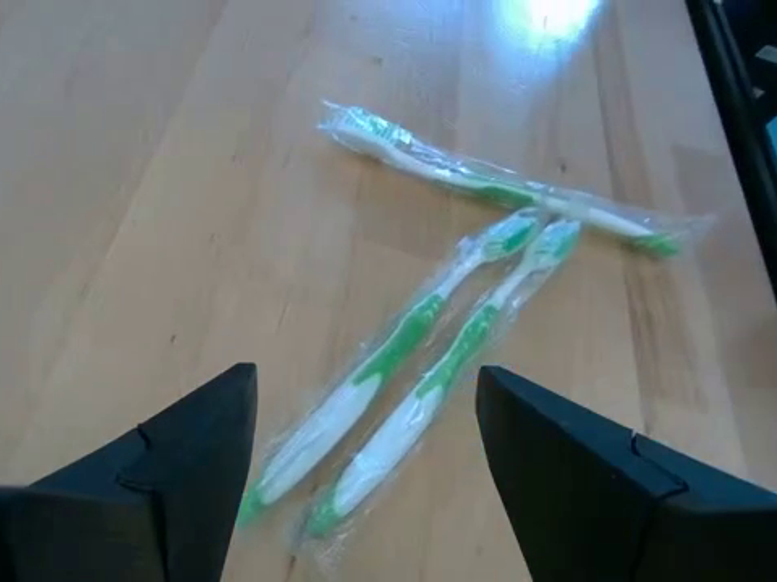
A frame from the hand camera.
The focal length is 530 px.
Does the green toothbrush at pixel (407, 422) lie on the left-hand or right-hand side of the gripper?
Right.
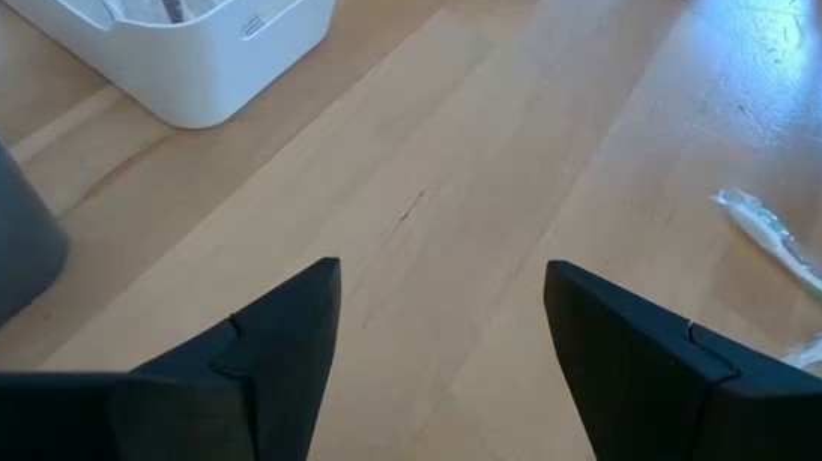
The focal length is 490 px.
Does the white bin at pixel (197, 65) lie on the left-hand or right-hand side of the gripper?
Left.
